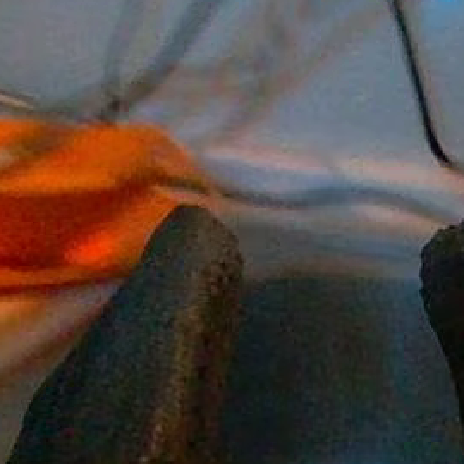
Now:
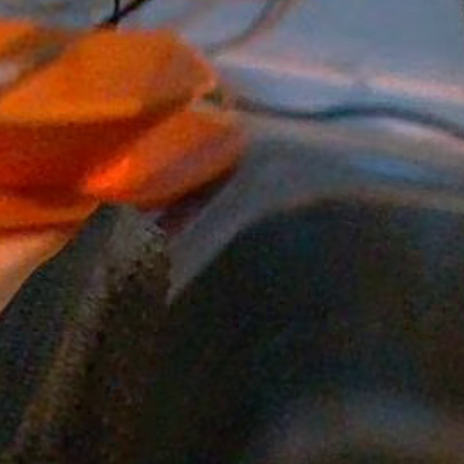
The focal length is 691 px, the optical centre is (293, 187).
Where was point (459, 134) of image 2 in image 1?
[425, 215]
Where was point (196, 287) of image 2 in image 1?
hidden
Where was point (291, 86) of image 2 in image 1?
[269, 176]
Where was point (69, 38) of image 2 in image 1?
[64, 133]
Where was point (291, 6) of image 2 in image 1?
[268, 104]
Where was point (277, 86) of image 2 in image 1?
[257, 177]
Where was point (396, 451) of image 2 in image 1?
out of view
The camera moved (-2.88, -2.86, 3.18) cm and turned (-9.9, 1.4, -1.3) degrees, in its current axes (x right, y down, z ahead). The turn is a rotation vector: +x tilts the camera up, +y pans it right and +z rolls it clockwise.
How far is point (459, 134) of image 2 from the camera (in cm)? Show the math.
Same point in image 1: (425, 215)
Lens distortion: small
Corrected for the turn = (425, 215) rotated by (9.9, -1.4, 1.3) degrees = (409, 98)
Parallax in x = 409 − 459 = -50 px
Pixels from centre = 409 − 293 = 116 px
Depth = (focal length × move right − pixels from centre × move ahead) ÷ parallax = (691 × (-2.88) − 116 × 3.18) ÷ (-50) = (-1990.08 − 368.88) ÷ (-50) = -2358.96 ÷ (-50) = 47.2 cm
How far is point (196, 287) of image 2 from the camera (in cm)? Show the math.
Same point in image 1: hidden, so can't triangulate
Depth ≈ 30.0 cm
